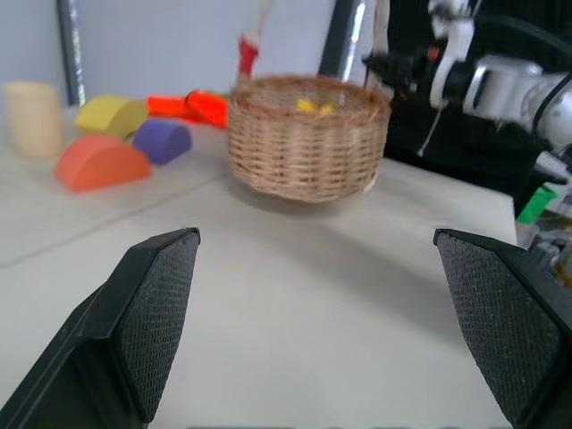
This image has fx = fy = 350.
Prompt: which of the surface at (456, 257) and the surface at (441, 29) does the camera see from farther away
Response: I'd go with the surface at (441, 29).

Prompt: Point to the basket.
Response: (307, 143)

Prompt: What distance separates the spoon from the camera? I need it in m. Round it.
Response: I'd need a view that shows the spoon, and this one doesn't.

